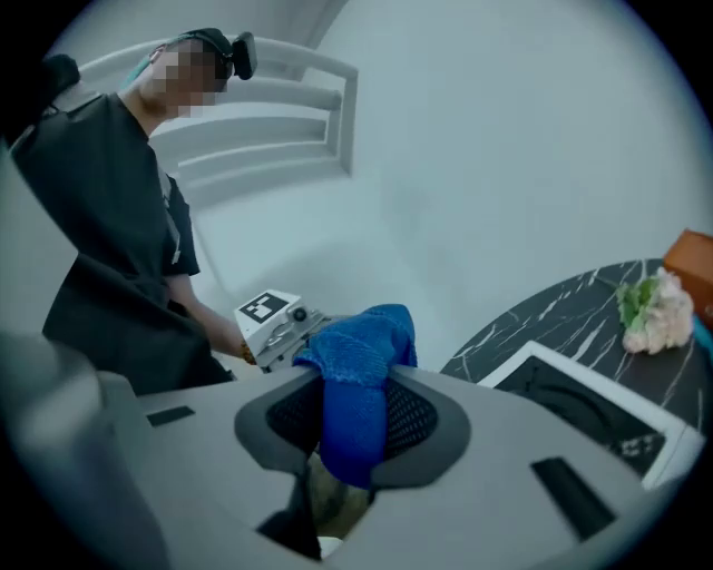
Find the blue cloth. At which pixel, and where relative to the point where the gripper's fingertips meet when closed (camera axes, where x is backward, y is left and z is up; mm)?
(358, 379), offset (26, -8, 2)

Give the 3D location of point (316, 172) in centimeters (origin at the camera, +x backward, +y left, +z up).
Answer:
(-95.9, 25.8, 70.8)

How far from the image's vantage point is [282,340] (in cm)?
17.8

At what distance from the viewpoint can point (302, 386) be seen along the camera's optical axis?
0.230 feet

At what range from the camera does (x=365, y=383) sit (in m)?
0.08

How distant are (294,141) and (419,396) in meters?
1.43

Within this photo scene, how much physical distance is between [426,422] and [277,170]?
1148 mm

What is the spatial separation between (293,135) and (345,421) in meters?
1.43

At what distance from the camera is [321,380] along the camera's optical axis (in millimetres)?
83

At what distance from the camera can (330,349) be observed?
0.300ft

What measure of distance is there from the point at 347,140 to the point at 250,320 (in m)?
1.23

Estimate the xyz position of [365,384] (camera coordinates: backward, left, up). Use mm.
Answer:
(-80, -5, -54)

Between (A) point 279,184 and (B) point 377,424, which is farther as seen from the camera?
(A) point 279,184

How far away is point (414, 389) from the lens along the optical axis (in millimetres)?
68

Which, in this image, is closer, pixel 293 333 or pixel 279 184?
pixel 293 333

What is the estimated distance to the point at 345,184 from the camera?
1034mm

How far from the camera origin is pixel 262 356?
0.543 ft
